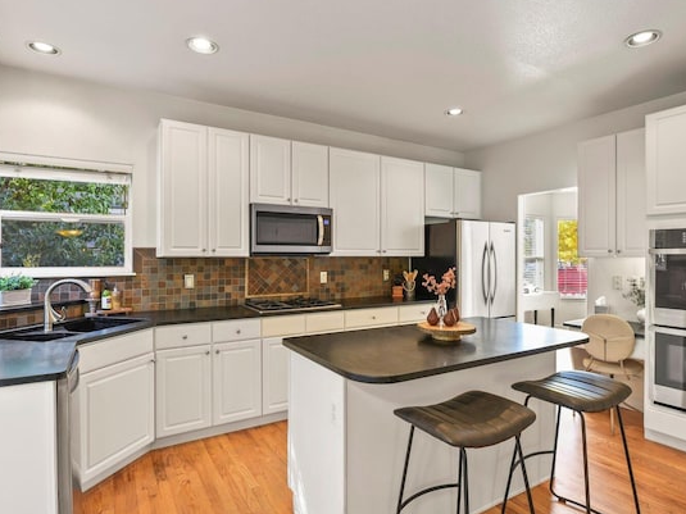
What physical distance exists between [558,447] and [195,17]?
362cm

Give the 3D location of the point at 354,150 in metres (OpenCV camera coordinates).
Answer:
(0.13, -1.10, 4.35)

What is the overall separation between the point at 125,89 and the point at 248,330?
212 centimetres

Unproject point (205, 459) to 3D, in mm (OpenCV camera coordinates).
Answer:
(-919, 1366, 2889)

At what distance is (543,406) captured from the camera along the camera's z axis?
247 cm

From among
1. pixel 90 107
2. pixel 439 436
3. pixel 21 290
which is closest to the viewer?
pixel 439 436

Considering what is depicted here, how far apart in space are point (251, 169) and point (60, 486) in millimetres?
2535

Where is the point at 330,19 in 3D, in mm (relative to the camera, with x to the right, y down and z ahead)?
(-67, -1313, 2330)

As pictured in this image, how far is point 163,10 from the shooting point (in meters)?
2.28

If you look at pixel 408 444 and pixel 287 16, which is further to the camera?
pixel 287 16

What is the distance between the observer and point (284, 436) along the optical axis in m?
3.24

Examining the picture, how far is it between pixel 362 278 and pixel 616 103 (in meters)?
2.84

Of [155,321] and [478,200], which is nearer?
[155,321]

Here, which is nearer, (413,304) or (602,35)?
(602,35)

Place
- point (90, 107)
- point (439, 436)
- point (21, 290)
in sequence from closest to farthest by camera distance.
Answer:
point (439, 436) → point (21, 290) → point (90, 107)

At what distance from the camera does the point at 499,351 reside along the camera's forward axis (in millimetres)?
2003

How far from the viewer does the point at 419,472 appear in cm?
200

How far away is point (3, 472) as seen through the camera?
154 cm

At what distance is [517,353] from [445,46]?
1.88 m

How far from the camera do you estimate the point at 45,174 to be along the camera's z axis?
319cm

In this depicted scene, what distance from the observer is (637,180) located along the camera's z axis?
130 inches

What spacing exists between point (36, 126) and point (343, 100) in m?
2.27

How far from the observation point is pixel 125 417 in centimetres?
273
